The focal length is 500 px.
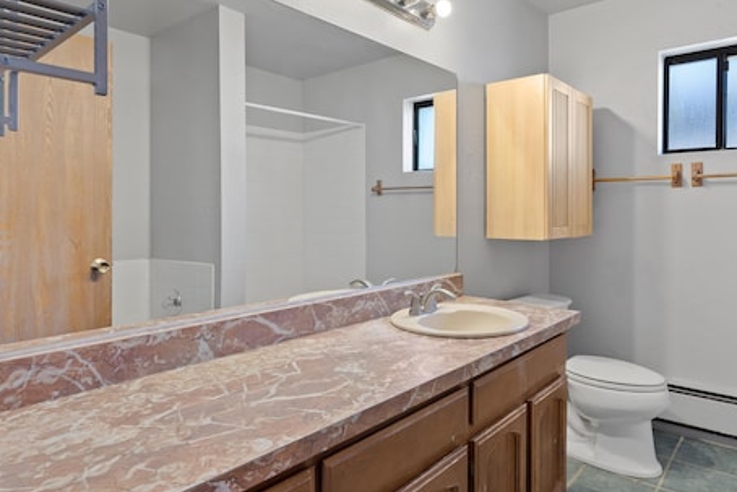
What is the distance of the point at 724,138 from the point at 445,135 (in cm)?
157

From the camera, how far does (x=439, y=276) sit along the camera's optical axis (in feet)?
7.31

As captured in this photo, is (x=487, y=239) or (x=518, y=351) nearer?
(x=518, y=351)

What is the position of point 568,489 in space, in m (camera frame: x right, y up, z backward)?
(0.87, -1.05, -2.16)

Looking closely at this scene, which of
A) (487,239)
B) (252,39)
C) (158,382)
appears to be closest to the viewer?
(158,382)

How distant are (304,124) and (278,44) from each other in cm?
25

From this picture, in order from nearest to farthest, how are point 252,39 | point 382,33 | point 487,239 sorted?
point 252,39, point 382,33, point 487,239

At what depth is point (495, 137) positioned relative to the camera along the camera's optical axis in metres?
2.46

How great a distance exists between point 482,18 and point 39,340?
227 centimetres

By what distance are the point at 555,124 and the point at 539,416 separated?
141 cm

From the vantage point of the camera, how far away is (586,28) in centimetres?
284

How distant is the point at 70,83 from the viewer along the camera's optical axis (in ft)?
3.68

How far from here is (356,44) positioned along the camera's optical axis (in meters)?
1.77

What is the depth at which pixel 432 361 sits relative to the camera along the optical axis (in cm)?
132

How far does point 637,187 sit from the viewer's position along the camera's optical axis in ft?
8.91

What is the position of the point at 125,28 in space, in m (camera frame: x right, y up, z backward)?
(-0.58, 0.52, -1.20)

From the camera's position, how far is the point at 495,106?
244 cm

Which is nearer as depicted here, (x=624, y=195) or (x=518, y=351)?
(x=518, y=351)

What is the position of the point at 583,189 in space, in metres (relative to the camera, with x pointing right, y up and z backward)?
(1.19, 0.31, -2.65)

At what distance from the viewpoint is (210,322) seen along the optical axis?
1365 mm

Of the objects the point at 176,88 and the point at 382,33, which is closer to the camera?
the point at 176,88

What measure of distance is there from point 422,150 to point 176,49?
110 centimetres

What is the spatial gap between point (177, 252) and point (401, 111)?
3.55 feet
